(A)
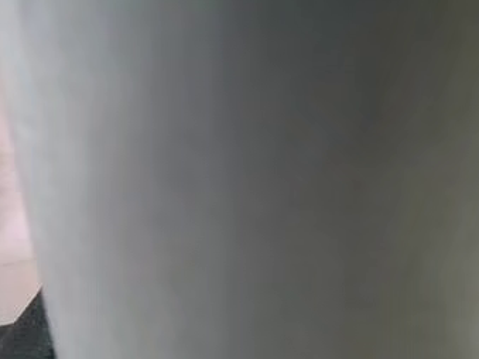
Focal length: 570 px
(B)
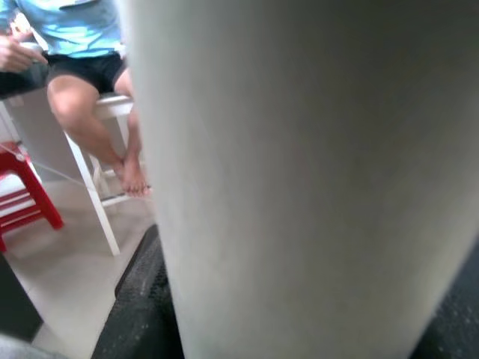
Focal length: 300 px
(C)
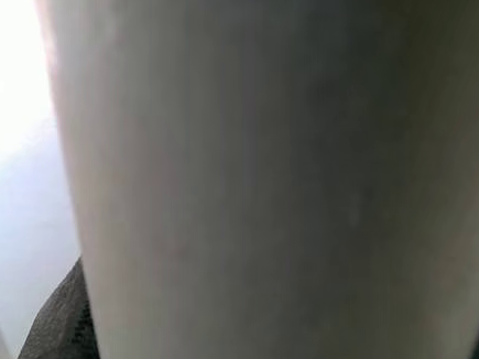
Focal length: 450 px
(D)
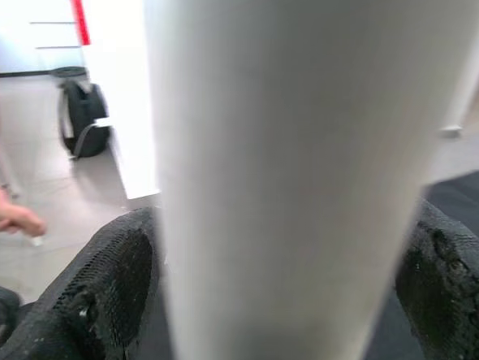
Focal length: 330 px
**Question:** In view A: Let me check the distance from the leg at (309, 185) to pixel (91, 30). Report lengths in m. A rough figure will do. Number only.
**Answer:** 0.02

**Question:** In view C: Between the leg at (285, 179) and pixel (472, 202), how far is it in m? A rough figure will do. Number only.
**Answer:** 0.02

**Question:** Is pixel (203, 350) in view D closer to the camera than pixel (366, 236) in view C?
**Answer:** no

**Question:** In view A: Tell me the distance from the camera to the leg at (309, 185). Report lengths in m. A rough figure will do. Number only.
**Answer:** 0.05

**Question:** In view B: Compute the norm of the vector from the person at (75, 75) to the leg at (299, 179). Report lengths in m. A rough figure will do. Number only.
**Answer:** 1.10

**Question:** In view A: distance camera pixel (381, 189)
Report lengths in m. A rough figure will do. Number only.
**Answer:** 0.05

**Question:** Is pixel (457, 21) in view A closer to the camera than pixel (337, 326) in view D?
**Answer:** yes

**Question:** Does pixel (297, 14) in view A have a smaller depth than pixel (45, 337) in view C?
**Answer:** yes

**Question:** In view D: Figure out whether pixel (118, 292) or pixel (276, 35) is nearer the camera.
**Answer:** pixel (276, 35)

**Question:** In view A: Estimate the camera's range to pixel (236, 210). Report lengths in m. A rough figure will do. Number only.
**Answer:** 0.05

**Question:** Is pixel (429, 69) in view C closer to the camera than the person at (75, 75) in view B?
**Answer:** yes

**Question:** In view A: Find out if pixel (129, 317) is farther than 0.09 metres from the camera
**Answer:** no

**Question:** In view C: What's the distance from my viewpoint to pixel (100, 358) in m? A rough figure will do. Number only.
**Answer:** 0.06

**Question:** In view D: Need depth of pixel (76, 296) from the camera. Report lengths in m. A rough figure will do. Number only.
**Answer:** 0.06

